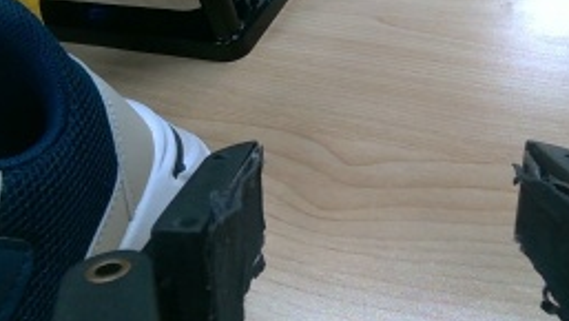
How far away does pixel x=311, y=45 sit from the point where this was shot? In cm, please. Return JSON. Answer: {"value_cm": 27.2}
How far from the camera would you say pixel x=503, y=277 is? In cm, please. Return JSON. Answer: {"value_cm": 16.2}
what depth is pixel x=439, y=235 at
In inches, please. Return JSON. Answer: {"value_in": 7.0}
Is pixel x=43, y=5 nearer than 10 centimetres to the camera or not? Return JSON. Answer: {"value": false}
